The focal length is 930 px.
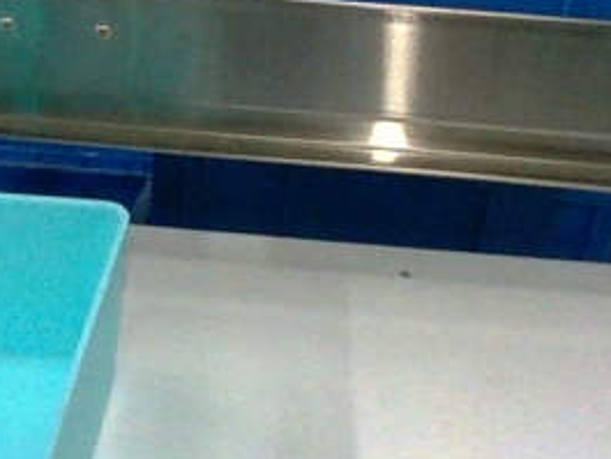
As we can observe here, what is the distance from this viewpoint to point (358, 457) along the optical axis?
47.4 cm

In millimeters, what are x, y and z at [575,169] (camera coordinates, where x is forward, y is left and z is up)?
(552, -157, 36)

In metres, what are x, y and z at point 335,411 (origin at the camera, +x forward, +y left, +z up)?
(0.498, -0.015, -0.094)

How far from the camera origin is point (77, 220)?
1.483 ft

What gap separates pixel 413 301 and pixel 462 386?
7.3 centimetres

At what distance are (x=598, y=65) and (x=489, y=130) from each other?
69 mm

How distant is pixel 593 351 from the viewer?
0.560 metres

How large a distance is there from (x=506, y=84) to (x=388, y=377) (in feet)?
0.579

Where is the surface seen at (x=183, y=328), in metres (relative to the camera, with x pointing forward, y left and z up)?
(0.538, 0.071, -0.056)

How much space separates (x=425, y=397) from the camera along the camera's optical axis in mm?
513

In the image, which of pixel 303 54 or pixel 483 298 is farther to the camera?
pixel 483 298

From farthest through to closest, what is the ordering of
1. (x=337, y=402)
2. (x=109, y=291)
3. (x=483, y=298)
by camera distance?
1. (x=483, y=298)
2. (x=337, y=402)
3. (x=109, y=291)

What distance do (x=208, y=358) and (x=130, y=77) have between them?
165 mm

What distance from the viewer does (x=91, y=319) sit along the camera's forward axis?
1.282ft

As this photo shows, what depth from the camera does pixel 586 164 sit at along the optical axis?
1.808 feet

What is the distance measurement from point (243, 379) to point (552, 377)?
0.570ft

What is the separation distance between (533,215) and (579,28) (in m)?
0.441

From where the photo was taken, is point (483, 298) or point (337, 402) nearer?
point (337, 402)

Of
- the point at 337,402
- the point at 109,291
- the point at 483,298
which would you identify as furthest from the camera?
the point at 483,298

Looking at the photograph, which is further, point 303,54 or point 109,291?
point 303,54

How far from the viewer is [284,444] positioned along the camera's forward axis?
0.476m

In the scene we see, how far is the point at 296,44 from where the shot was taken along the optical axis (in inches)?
20.10

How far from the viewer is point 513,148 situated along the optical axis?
0.547m
